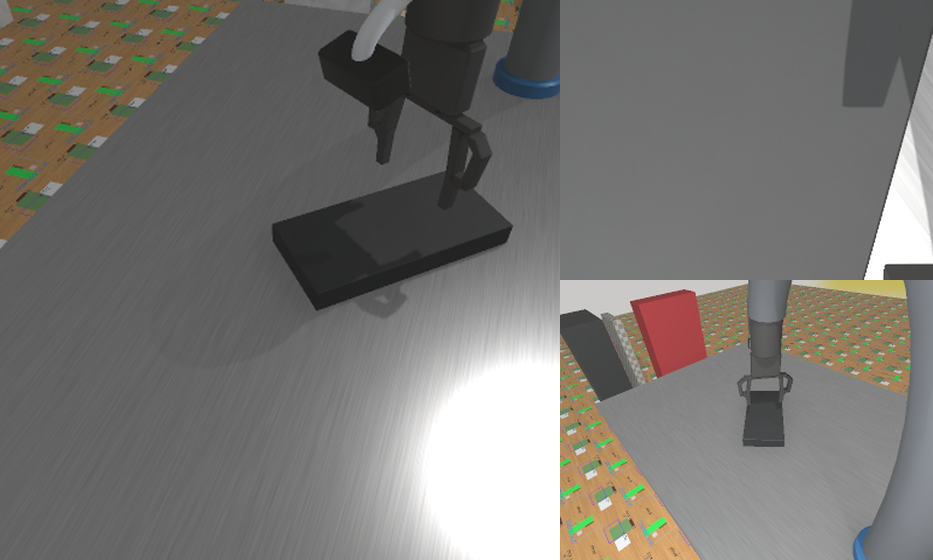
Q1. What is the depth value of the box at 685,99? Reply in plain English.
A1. I'd say 15.8 centimetres.

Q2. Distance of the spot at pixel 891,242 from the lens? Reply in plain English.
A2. I'd estimate 20.0 centimetres.

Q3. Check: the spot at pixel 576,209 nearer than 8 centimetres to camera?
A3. no

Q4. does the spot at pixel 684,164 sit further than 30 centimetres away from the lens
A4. no

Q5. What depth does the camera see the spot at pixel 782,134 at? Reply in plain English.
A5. Estimated at 16.3 centimetres.

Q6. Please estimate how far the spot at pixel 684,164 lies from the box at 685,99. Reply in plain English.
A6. They're about 1.5 centimetres apart.

